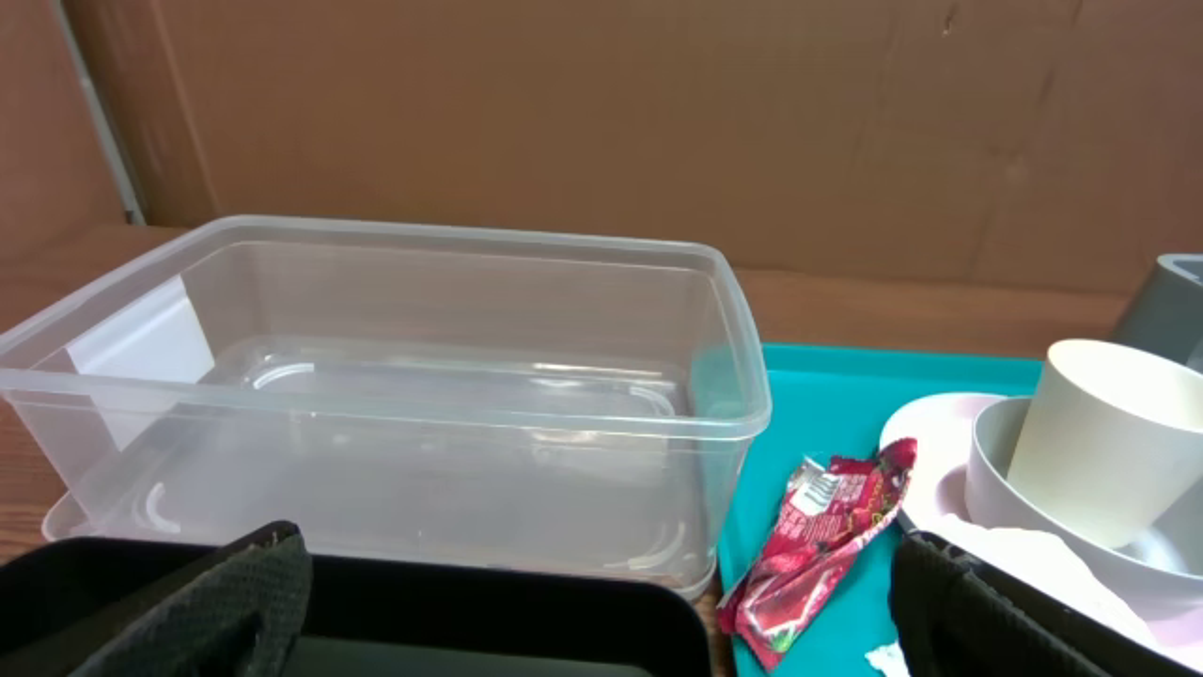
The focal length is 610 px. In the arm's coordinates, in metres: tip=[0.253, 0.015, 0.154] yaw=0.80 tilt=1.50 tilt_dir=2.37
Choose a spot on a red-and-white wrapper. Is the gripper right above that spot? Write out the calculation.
Red-and-white wrapper: at (841, 501)
Spot straight below the gripper: below the picture
Error right in the picture ≈ 0.123 m
Error up in the picture ≈ 0.147 m
Picture right, in the arm's axes = (cos(yaw), sin(yaw)) = (cos(0.80), sin(0.80)) = (0.697, 0.717)
Picture up, in the arm's axes = (-sin(yaw), cos(yaw)) = (-0.717, 0.697)
Move = error right × picture right + error up × picture up = 0.123 × (0.697, 0.717) + 0.147 × (-0.717, 0.697) = (-0.020, 0.191) m
New position = tip + move = (0.253, 0.015) + (-0.020, 0.191) = (0.233, 0.206) m
Length of the move = √((-0.020)² + 0.191²) = 0.192 m
Lined up (within 0.02 m)? 0.192 ≥ 0.02, so no
